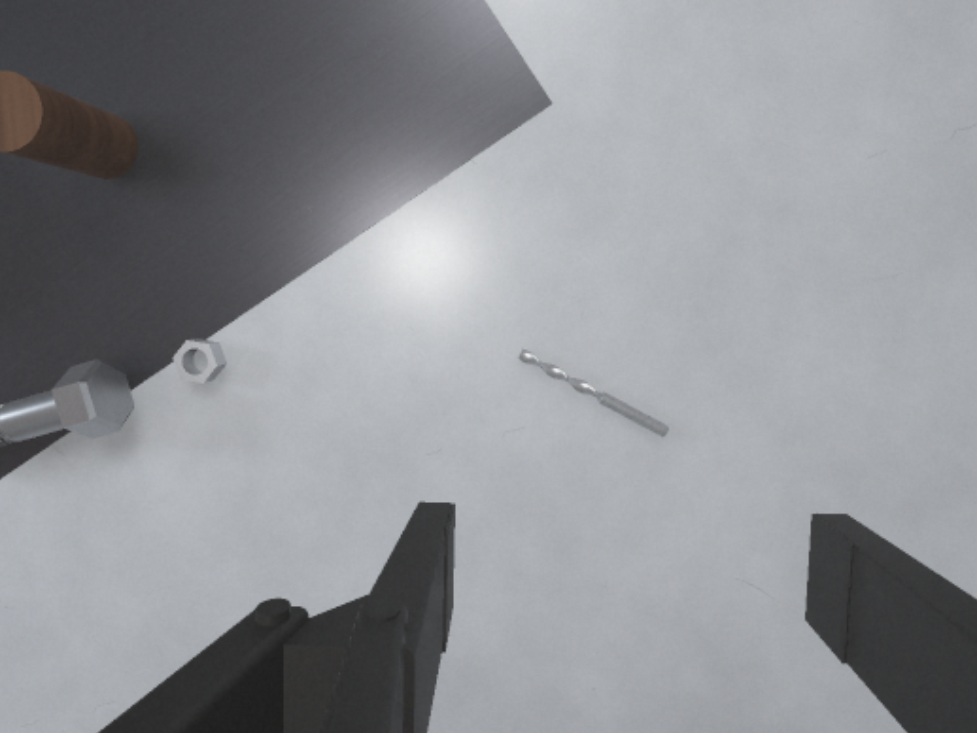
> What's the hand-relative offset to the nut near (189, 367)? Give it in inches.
Left 7.2 inches; up 0.7 inches; forward 6.7 inches
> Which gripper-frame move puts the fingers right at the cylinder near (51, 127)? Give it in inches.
Left 8.4 inches; up 4.8 inches; forward 5.0 inches
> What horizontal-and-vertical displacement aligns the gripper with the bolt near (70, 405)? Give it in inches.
Left 8.9 inches; up 0.1 inches
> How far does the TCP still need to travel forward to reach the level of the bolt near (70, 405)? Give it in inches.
5.7 inches
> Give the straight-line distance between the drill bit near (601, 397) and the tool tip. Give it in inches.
6.4 inches
